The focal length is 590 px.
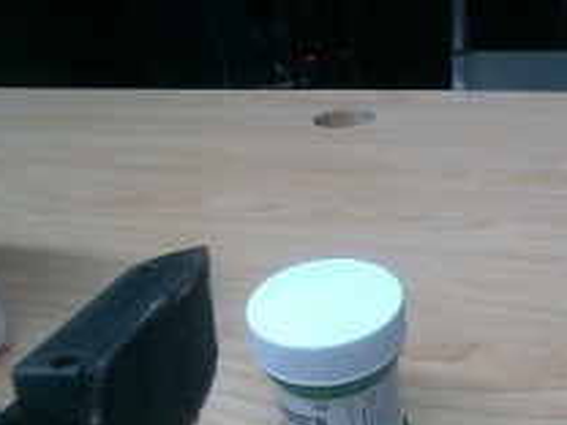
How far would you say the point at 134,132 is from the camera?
52.2 centimetres

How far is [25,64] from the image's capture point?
217.0 cm

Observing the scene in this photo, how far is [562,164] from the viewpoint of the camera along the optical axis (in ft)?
1.120

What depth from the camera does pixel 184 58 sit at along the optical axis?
7.364ft

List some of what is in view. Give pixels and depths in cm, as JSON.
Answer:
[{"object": "bottle", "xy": [336, 371], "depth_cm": 13.7}]

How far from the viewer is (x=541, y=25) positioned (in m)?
1.783

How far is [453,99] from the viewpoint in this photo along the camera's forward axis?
497 mm

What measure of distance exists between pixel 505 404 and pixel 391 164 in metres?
0.223

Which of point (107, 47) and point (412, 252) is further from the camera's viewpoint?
point (107, 47)

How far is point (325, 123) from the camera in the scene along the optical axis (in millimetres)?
478

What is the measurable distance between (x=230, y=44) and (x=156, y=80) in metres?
0.333

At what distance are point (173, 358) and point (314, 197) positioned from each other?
266mm

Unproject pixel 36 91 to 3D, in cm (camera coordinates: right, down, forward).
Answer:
(-26.4, -13.1, 71.4)

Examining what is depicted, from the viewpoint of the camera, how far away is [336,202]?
1.113 feet

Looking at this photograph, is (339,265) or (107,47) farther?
(107,47)

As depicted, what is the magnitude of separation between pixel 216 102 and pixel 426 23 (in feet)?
5.291

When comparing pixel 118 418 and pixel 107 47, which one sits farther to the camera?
pixel 107 47

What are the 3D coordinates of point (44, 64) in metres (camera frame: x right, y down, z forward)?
(-0.784, -0.495, 2.199)
